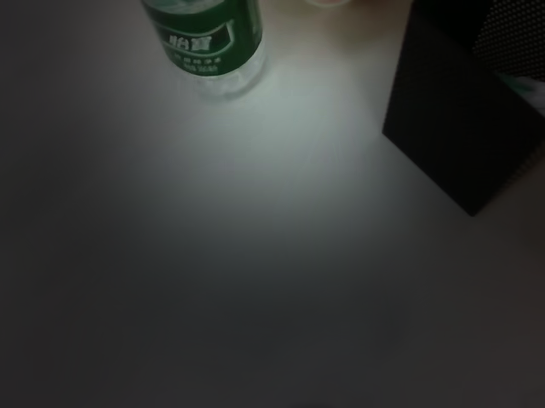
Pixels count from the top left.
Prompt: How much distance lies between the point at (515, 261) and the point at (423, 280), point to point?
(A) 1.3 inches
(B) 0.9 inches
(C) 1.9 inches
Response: (C) 1.9 inches

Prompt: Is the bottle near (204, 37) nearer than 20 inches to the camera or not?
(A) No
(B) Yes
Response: (B) Yes

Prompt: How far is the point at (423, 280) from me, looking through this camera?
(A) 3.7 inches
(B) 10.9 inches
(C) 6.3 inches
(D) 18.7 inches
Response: (B) 10.9 inches

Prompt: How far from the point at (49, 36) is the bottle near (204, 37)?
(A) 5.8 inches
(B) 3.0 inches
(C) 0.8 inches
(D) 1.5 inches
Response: (A) 5.8 inches

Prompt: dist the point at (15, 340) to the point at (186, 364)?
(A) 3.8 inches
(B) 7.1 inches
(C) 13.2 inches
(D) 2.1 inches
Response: (A) 3.8 inches

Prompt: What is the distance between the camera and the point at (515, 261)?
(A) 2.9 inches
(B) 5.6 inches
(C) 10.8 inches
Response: (C) 10.8 inches

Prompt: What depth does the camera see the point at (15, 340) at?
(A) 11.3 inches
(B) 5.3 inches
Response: (A) 11.3 inches

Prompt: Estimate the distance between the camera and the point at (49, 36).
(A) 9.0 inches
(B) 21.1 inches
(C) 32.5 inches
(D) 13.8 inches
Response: (D) 13.8 inches

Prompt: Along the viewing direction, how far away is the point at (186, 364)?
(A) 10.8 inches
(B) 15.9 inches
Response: (A) 10.8 inches

